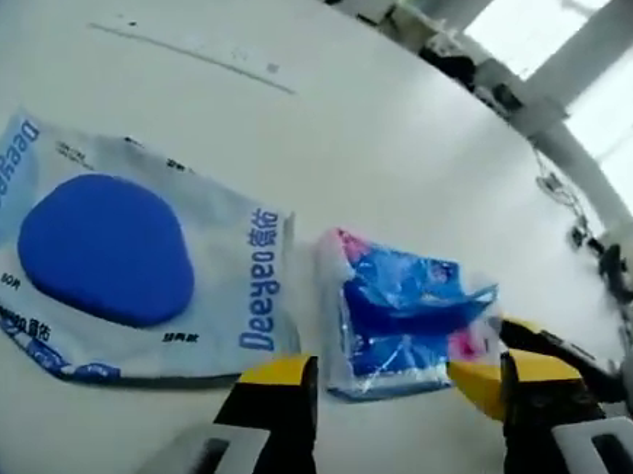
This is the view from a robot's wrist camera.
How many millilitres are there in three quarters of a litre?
There are 750 millilitres in three quarters of a litre.
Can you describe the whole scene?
Two plastic packs lie on a white table, a larger pale blue one with a dark blue rounded lid and a smaller shiny blue one with pink areas. Black and yellow gripper fingers come in from the bottom of the view. Bright windows and some dark clutter are visible in the background at the upper right.
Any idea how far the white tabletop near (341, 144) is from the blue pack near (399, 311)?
Around 0.186 metres.
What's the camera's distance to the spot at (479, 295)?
Around 0.192 metres.
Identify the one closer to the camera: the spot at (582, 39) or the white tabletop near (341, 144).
The white tabletop near (341, 144).
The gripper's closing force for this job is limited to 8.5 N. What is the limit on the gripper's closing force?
The closing force is limited to 8.5 N.
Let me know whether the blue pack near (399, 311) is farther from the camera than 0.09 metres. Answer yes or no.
Yes.
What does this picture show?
A two-fingered gripper with yellow-tipped jaws is reaching toward a small blue and pink plastic packet beside a larger wipes-style pack on a white table.
